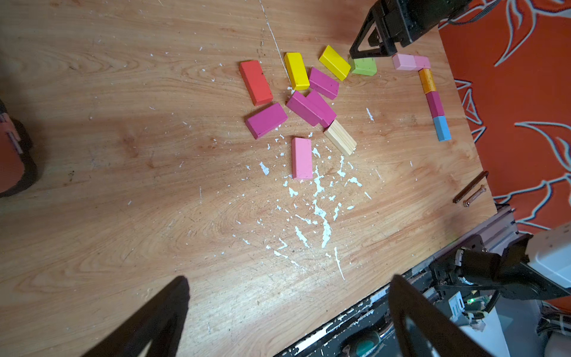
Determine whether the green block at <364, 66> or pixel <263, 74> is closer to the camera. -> Pixel <263, 74>, it seems.
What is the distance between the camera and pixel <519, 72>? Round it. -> Maybe 51 centimeters.
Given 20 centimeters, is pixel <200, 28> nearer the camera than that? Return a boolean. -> False
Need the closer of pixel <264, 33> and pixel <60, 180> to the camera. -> Should be pixel <60, 180>.
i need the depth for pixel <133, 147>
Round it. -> Looks like 24 centimeters.
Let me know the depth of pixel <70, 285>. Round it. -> About 19 centimeters.
